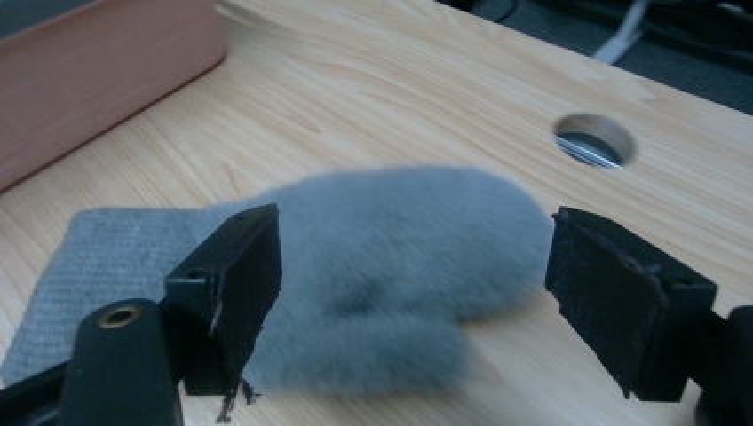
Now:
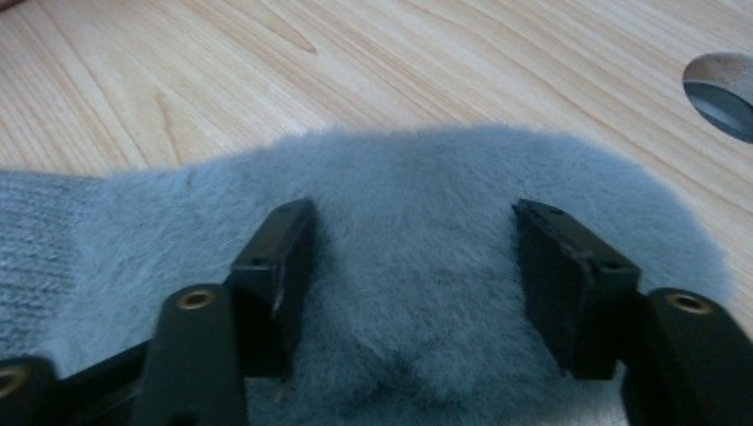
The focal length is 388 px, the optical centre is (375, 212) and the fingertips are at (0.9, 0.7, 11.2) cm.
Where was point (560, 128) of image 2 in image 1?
[476, 166]
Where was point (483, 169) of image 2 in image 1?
[420, 187]
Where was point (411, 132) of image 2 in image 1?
[376, 170]
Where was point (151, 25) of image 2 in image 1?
[215, 123]
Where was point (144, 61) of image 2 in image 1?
[214, 145]
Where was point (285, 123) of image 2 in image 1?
[303, 175]
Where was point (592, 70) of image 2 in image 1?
[497, 129]
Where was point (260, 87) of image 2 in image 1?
[287, 155]
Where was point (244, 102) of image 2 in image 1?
[278, 165]
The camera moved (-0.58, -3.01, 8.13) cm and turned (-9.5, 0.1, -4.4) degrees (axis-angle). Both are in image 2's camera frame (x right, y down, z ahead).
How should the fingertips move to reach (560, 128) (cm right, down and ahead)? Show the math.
In image 1: (476, 166)
Lens distortion: small
Corrected for the turn = (476, 166) rotated by (9.5, -0.1, 4.4) degrees = (484, 107)
Disparity in x = 484 - 560 = -76 px
Pixels from centre = 484 - 375 = 109 px
Depth = (focal length · move right - pixels from centre · move ahead) / disparity = (388 · (-0.58) - 109 · 8.13) / (-76) = (-225.04 - 886.17) / (-76) = -1111.21 / (-76) = 14.6 cm
Right of the camera = (x - centre x) · depth / focal length = (560 - 375) · 14.6 / 388 = 7.0 cm
Down from the camera = (y - centre y) · depth / focal length = (128 - 212) · 14.6 / 388 = -3.2 cm
Offset = (right, down, depth) - fingertips = (7.0, -3.2, 14.6) - (0.9, 0.7, 11.2) = (6.1, -3.9, 3.4) cm
Between the fingers? no
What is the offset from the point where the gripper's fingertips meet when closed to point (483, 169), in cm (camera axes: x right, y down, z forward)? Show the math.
In image 1: (420, 187)
Lens distortion: small
Corrected for the turn = (420, 187) rotated by (9.5, -0.1, 4.4) degrees = (425, 125)
Disparity in x = 425 - 483 = -58 px
Pixels from centre = 425 - 375 = 50 px
Depth = (focal length · move right - pixels from centre · move ahead) / disparity = (388 · (-0.58) - 50 · 8.13) / (-58) = (-225.04 - 406.5) / (-58) = -631.54 / (-58) = 10.9 cm
Right of the camera = (x - centre x) · depth / focal length = (483 - 375) · 10.9 / 388 = 3.0 cm
Down from the camera = (y - centre y) · depth / focal length = (169 - 212) · 10.9 / 388 = -1.2 cm
Offset = (right, down, depth) - fingertips = (3.0, -1.2, 10.9) - (0.9, 0.7, 11.2) = (2.1, -1.9, -0.3) cm
Between the fingers? no
